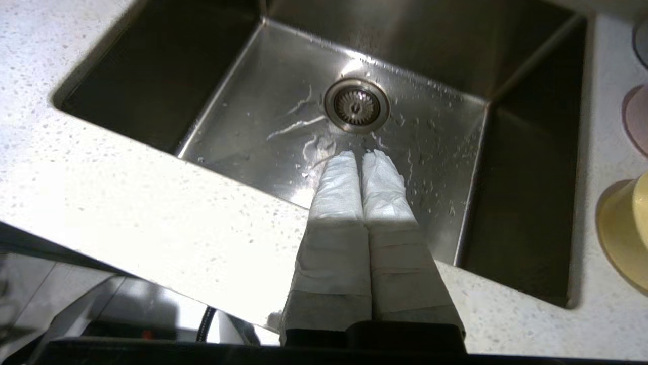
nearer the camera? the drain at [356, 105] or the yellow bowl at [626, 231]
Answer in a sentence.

Measured from the camera, the closer of the drain at [356, 105] and the yellow bowl at [626, 231] is the yellow bowl.

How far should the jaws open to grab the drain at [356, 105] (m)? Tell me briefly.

The drain at [356, 105] has a width of 0.119 m.

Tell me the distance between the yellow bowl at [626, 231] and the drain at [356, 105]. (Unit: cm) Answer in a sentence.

The direct distance between the yellow bowl at [626, 231] and the drain at [356, 105] works out to 42.2 cm.

